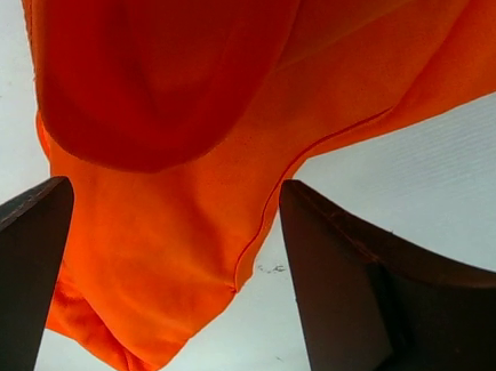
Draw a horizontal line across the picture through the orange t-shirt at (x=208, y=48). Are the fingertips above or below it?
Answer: Below
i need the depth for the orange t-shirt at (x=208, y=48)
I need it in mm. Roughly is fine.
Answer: 146 mm
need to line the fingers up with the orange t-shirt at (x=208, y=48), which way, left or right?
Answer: Right
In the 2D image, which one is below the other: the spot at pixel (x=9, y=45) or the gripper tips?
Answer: The gripper tips
